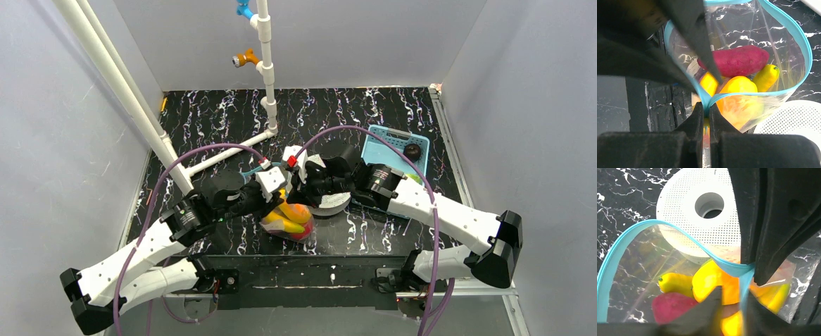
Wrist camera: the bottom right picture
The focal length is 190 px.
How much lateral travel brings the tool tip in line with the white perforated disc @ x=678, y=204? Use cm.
Should be 10.0 centimeters left.
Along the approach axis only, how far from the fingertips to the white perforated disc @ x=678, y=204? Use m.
Something like 0.231 meters.
